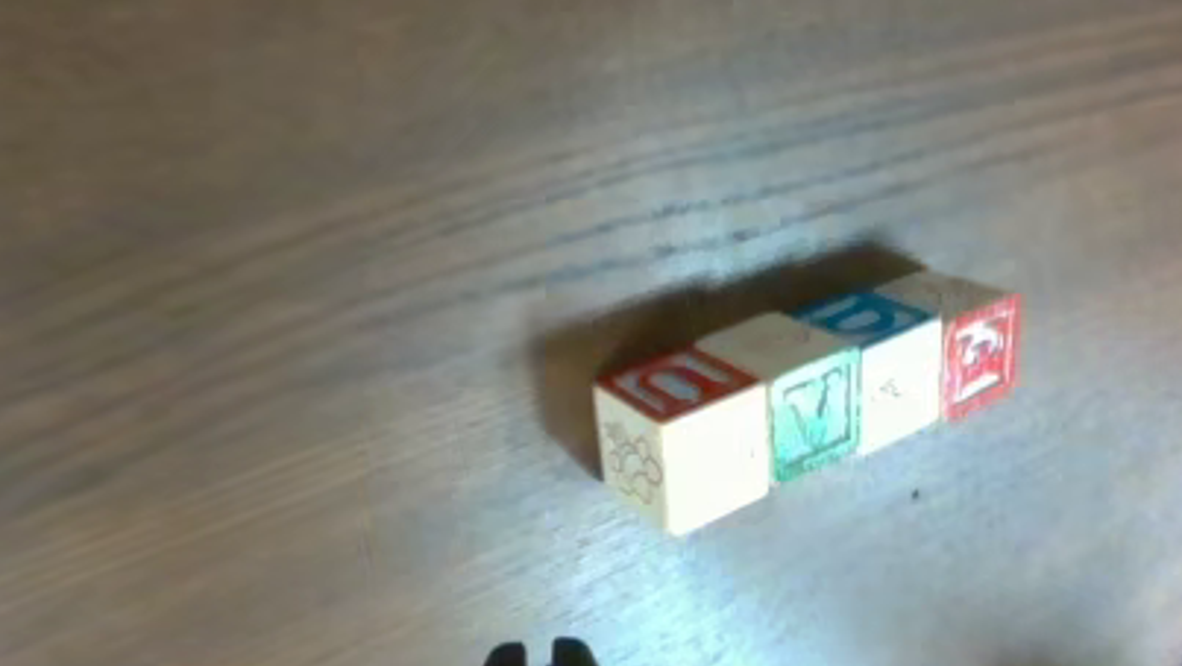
Where should a robot be, left or right of the blue-faced cube near x=887, y=327, to push it away from the side edge of the picture it's nearest? -> right
From the camera's view, a person staring at the red-lettered pale wooden cube near x=678, y=406 hears 'look at the blue-faced cube near x=887, y=327'. Which way do they turn, right or left? -> right
